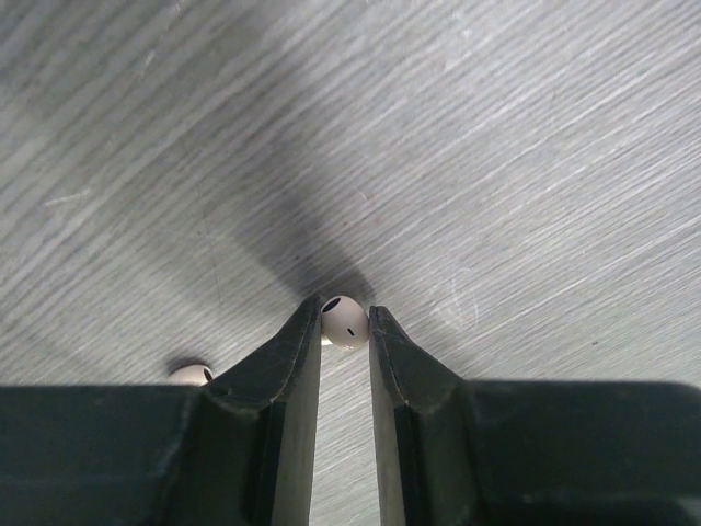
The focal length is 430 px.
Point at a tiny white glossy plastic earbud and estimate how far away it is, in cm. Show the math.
Pixel: (193, 375)
Edges: (171, 374), (213, 374)
Size in pixels = 213 - 171 = 42 px
Physical size ~ 1.4 cm
Distance = focal length * physical size / size in pixels = 430 * 1.4 / 42 = 14.3 cm
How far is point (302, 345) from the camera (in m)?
0.101
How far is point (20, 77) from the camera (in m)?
0.092
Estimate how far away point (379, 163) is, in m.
0.120
